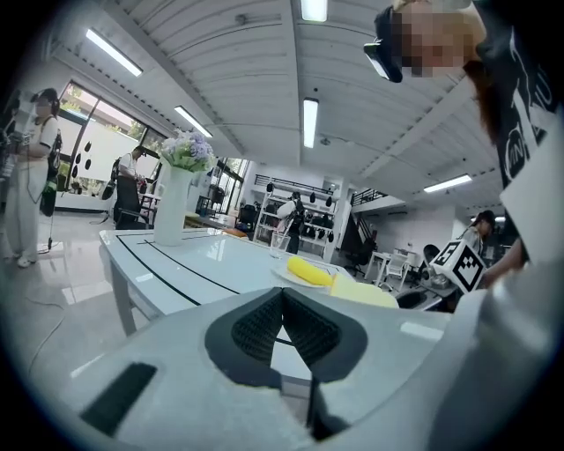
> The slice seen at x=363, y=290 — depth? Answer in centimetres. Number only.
19.4
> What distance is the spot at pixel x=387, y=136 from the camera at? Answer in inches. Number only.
71.9
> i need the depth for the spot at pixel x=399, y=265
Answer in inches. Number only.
98.5
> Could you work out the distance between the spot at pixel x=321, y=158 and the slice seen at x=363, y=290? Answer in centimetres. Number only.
396.9
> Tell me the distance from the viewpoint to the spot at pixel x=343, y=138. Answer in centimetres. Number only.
239.0
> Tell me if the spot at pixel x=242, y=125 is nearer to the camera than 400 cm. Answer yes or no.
Yes.
